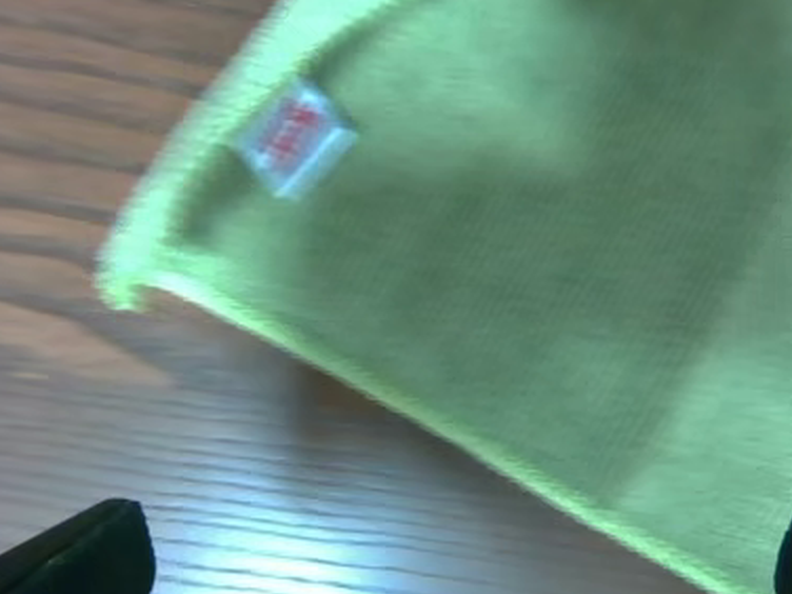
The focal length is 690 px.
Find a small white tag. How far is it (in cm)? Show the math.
Pixel: (295, 140)
Opposite edges: (257, 176), (333, 106)
Apparent size = sqrt((333 - 257)^2 + (176 - 106)^2) = 103 px
Actual size ≈ 2.3 cm
Depth = focal length * actual size / apparent size = 690 * 2.3 / 103 = 15.4 cm
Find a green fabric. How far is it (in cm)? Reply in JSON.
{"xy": [698, 247], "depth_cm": 15.6}
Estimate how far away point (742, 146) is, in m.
0.157
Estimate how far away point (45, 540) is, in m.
0.078
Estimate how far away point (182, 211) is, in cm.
15.4
